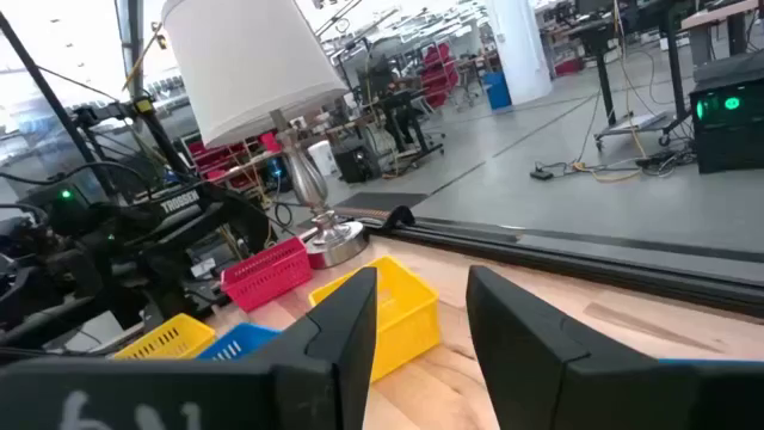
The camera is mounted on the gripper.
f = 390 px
(1) The gripper must shift which way to line up with the blue basket at (247, 336), left or right?
Solution: left
(2) What forward distance along the tool axis separates the fingertips from the yellow basket at (407, 299) in inches?
Solution: 11.2 inches
